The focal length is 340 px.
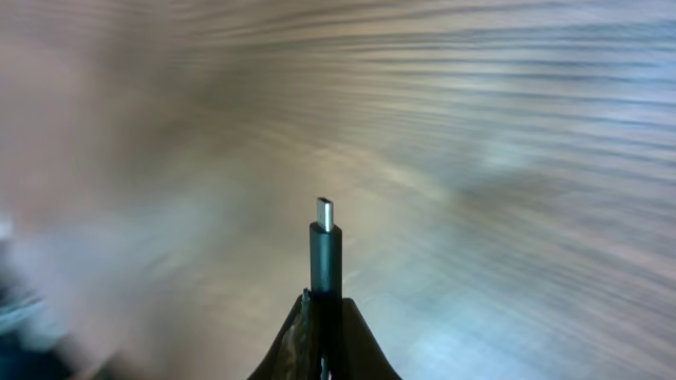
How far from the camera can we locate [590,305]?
16.3 cm

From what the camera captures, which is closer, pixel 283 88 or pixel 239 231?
pixel 283 88

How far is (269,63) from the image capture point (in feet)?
0.800

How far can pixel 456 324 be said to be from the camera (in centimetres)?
19.9

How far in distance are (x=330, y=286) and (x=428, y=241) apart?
129mm

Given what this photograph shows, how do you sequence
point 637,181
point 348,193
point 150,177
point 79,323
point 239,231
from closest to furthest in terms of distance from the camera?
1. point 637,181
2. point 348,193
3. point 239,231
4. point 150,177
5. point 79,323

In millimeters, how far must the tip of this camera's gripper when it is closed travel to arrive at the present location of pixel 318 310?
15

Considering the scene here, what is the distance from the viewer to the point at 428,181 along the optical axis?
0.196m

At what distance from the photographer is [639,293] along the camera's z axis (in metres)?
0.153

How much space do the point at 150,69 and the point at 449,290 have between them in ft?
1.046

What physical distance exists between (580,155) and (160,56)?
1.081ft

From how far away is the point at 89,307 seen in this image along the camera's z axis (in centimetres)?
47.8

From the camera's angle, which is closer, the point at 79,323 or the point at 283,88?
the point at 283,88

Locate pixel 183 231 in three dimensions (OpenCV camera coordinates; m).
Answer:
(-0.146, 0.042, 0.330)

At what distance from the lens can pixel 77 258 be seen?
47.5 centimetres

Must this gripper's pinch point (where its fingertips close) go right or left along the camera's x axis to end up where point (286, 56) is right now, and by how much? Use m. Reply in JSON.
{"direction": "left", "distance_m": 0.033}

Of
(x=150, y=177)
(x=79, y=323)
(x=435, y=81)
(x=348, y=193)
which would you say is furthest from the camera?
(x=79, y=323)

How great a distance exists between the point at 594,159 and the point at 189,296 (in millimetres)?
344

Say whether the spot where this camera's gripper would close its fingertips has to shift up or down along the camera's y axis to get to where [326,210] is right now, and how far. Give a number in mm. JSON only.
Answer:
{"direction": "up", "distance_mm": 29}

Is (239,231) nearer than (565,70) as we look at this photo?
No

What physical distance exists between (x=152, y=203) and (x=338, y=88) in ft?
0.805

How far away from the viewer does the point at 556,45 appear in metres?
0.155

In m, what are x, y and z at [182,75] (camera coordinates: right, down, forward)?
(-0.133, -0.099, 0.297)

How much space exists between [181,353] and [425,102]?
1.173ft

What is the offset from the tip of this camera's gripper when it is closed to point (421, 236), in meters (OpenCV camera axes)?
(0.052, -0.006, 0.108)

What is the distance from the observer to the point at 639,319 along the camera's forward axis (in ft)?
0.505

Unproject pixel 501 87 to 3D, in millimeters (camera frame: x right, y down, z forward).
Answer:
(83, -51, 170)
